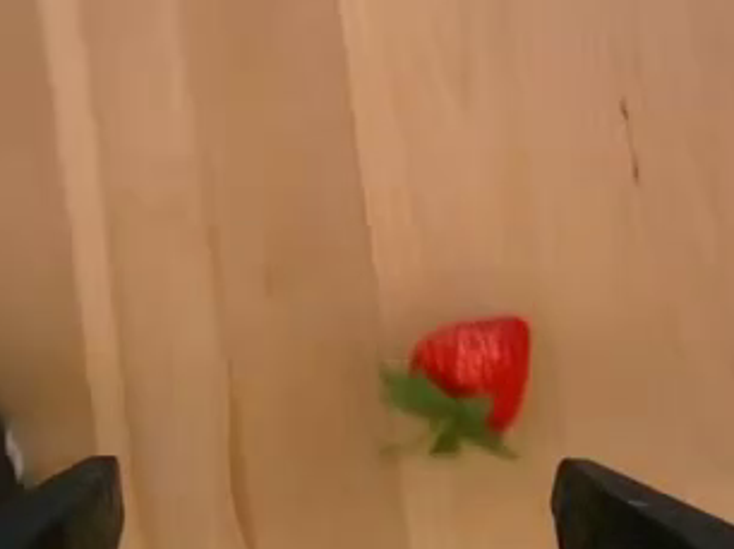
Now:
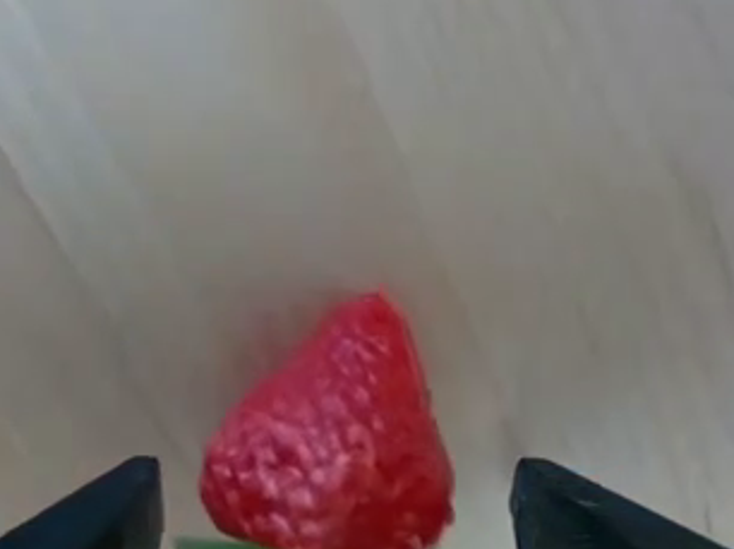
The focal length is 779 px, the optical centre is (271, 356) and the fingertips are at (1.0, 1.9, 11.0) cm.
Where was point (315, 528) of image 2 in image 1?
[474, 379]
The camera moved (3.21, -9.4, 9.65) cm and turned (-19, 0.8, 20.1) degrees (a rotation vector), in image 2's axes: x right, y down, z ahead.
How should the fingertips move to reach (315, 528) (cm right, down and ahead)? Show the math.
In image 1: (474, 379)
Lens distortion: small
Corrected for the turn = (474, 379) rotated by (19, -0.8, -20.1) degrees = (423, 43)
Shift in y = 43 - 528 = -485 px
Pixels from centre = 43 - 356 = -313 px
Depth = (focal length * move down - pixels from centre * move ahead) / shift = (779 * (-9.4) - (-313) * 9.65) / (-485) = (-7322.6 - (-3020.45)) / (-485) = -4302.15 / (-485) = 8.9 cm
Right of the camera = (x - centre x) * depth / focal length = (315 - 271) * 8.9 / 779 = 0.5 cm
Down from the camera = (y - centre y) * depth / focal length = (528 - 356) * 8.9 / 779 = 2.0 cm
Offset = (right, down, depth) - fingertips = (0.5, 2.0, 8.9) - (1.0, 1.9, 11.0) = (-0.5, 0.1, -2.1) cm
Between the fingers? yes
